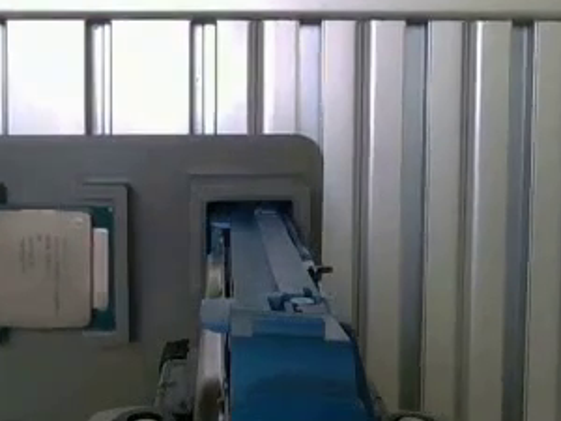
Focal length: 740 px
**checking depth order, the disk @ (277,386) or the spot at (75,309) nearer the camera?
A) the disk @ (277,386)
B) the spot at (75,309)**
A) the disk @ (277,386)

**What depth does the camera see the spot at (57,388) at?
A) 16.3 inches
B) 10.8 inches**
B) 10.8 inches

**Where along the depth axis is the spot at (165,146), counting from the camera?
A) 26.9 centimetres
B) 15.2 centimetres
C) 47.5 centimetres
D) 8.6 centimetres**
A) 26.9 centimetres

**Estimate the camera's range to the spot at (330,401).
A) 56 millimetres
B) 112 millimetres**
B) 112 millimetres

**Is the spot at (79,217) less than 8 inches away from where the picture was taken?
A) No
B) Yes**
A) No

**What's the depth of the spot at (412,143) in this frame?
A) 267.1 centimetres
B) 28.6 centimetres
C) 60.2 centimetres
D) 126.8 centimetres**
B) 28.6 centimetres

